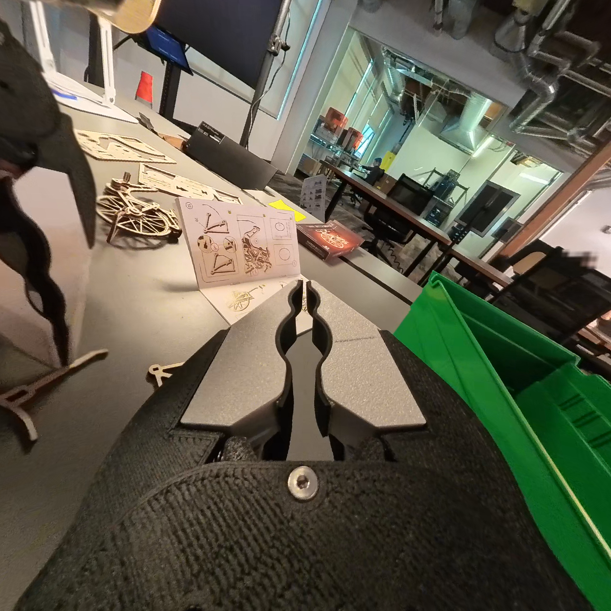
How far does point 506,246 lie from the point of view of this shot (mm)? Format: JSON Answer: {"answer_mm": 4144}
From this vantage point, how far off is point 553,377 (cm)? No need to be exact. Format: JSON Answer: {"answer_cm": 32}
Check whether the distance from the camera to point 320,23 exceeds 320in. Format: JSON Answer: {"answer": false}
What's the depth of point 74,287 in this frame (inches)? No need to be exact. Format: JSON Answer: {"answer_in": 5}
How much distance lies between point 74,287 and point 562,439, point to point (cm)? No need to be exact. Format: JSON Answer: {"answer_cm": 45}
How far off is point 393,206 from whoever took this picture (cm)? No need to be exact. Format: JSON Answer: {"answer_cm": 208}
